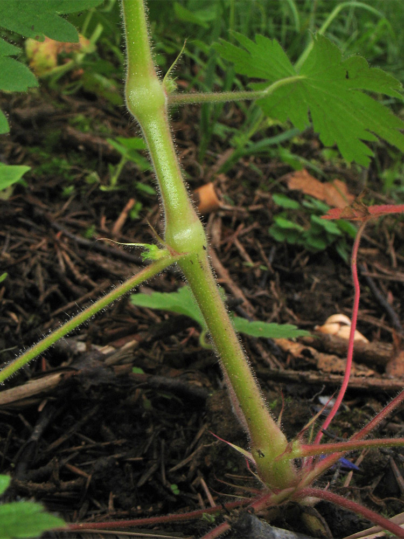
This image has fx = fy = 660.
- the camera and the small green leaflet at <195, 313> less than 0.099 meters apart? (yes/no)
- no
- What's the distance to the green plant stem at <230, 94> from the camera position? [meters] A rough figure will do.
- 0.16 meters
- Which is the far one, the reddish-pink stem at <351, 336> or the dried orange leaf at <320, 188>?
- the dried orange leaf
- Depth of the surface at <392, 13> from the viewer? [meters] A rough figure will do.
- 0.40 meters
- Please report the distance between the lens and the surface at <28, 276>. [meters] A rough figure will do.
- 0.22 meters
